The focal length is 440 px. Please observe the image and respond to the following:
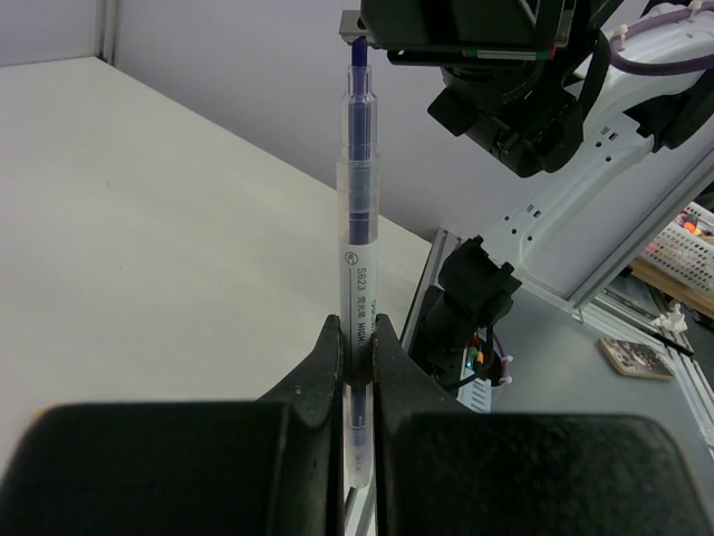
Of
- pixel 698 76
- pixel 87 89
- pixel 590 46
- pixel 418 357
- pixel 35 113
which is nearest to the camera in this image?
pixel 590 46

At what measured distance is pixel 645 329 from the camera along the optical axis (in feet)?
2.93

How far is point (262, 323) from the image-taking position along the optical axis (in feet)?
1.60

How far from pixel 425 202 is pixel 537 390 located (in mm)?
395

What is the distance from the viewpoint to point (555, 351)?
694 millimetres

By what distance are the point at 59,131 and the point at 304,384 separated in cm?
68.4

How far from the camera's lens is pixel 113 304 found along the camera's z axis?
42.6 cm

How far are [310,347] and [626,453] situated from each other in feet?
1.54

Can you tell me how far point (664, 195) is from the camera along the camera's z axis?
0.70m

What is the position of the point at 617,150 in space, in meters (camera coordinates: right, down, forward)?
(0.253, -0.119, 0.431)

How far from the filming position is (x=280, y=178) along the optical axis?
0.75 m

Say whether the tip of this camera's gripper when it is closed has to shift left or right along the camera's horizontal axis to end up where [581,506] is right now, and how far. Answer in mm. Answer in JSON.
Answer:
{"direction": "right", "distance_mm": 17}

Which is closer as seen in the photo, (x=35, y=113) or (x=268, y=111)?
(x=35, y=113)

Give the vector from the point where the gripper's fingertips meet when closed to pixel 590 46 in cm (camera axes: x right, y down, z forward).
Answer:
(12.9, -14.3, 9.2)

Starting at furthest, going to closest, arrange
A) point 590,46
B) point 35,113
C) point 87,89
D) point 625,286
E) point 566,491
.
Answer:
point 625,286 > point 87,89 > point 35,113 > point 590,46 > point 566,491

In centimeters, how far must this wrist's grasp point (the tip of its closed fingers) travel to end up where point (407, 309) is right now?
47.2

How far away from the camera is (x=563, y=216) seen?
459 millimetres

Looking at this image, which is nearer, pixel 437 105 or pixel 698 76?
pixel 437 105

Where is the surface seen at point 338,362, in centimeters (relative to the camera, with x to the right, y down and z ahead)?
(-0.6, 2.2, 10.4)

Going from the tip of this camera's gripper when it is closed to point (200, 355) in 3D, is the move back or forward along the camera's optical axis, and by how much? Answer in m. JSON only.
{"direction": "forward", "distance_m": 0.275}

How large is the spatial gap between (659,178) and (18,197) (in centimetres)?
88.3

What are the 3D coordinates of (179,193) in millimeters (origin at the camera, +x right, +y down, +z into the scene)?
(-253, -105, 599)

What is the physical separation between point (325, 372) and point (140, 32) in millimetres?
953

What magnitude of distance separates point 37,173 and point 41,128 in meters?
0.11

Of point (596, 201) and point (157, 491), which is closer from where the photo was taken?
point (157, 491)

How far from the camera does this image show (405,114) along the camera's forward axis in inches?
30.02

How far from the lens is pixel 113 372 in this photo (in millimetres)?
376
